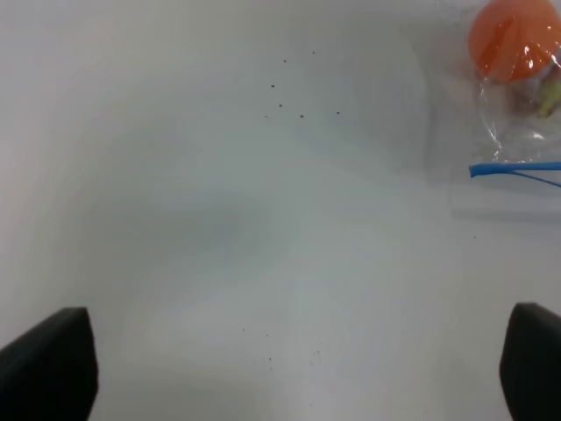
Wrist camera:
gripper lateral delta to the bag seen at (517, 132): Right 204 mm
